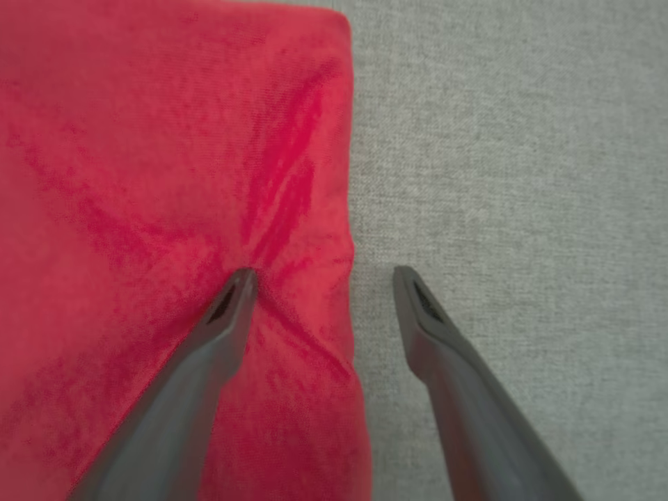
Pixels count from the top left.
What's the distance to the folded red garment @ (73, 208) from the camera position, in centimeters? 9.3 cm
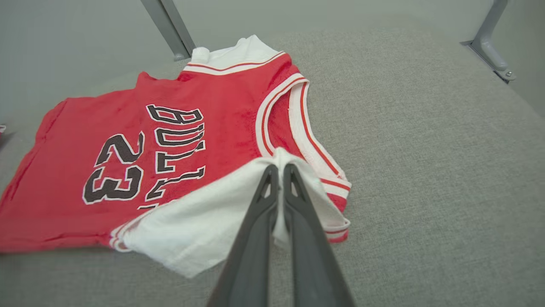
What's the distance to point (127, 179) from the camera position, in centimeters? 23.6 cm
